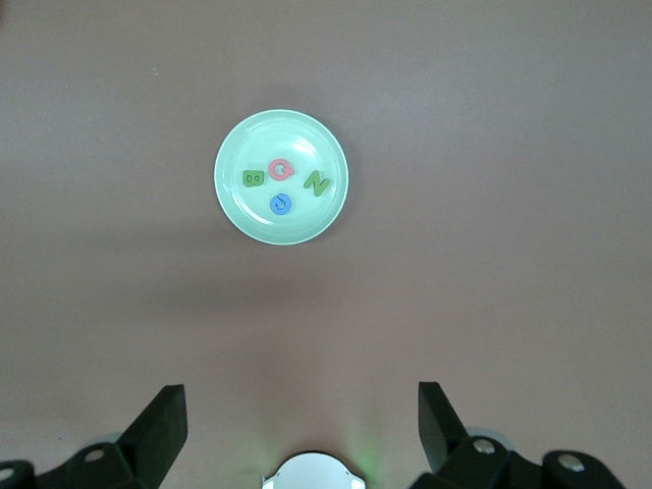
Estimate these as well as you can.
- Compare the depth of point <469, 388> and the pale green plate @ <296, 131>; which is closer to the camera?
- The pale green plate @ <296, 131> sits closer.
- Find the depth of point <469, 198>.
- Point <469, 198> sits about 61.2 cm away.
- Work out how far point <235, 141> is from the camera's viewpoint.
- The camera is 58.0 cm from point <235, 141>.
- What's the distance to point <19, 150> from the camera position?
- Estimated at 60.0 cm.
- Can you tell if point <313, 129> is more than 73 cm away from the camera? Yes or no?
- no
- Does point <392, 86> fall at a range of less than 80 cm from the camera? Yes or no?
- yes
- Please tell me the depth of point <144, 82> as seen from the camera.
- It's about 57.8 cm away.
